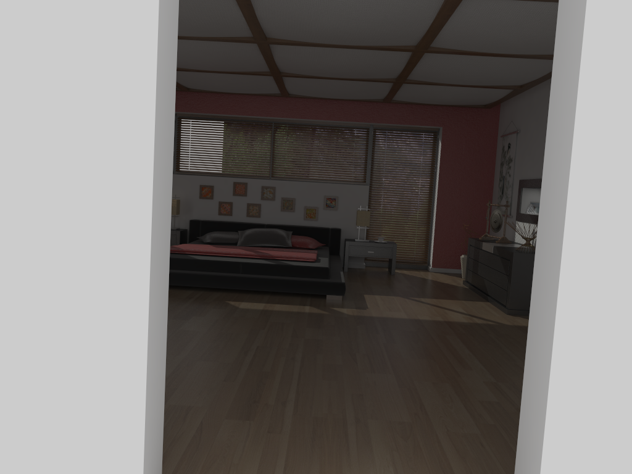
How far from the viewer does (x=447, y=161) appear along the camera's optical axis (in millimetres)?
7890

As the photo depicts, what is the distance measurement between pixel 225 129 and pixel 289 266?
333cm

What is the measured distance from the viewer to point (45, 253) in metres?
1.62

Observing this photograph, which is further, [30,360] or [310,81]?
[310,81]

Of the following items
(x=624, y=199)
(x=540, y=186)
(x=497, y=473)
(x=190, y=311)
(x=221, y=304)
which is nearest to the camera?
(x=624, y=199)

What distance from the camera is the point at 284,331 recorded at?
4216 millimetres

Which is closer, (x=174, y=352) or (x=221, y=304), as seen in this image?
(x=174, y=352)

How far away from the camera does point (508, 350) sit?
4036 millimetres

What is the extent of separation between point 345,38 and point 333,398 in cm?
291

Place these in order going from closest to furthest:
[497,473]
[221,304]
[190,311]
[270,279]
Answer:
[497,473] → [190,311] → [221,304] → [270,279]

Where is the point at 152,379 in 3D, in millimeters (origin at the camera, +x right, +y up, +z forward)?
(-510, -447, 1711)

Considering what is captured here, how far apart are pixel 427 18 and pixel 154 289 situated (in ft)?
10.2

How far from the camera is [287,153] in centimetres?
810

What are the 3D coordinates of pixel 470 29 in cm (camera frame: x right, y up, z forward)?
(115, 154, 406)

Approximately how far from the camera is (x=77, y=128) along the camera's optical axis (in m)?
1.59

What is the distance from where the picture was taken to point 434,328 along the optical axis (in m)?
4.58

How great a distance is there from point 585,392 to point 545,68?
4.31 m

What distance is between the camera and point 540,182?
20.0 ft

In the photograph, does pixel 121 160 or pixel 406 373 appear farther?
pixel 406 373

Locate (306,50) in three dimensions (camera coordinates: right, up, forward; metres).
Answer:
(-0.09, 1.71, 5.01)

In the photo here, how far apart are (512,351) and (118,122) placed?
3.38 meters

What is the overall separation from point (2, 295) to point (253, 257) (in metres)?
4.33

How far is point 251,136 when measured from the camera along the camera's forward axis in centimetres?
810
